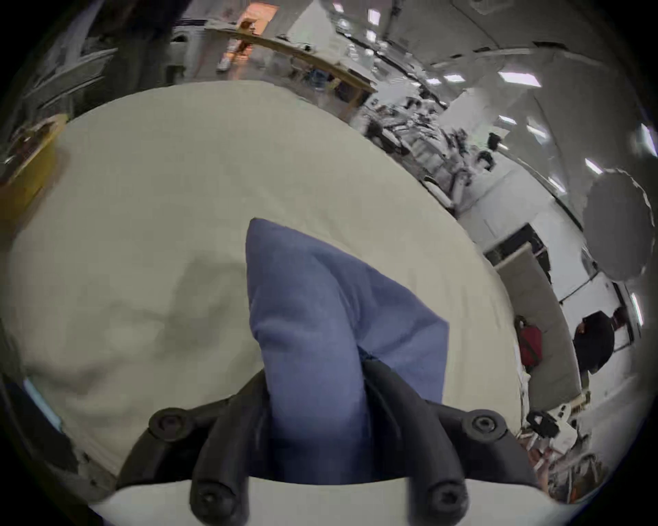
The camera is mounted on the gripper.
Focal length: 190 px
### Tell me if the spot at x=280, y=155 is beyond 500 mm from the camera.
Nope.

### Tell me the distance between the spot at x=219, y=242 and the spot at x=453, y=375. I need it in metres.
0.356 m.

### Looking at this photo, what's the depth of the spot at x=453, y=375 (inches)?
9.0 in.

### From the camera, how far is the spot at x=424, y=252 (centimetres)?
39.9 cm.

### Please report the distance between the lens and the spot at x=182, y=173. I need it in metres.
0.175 m.

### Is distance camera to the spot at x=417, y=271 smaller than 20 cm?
Nope.

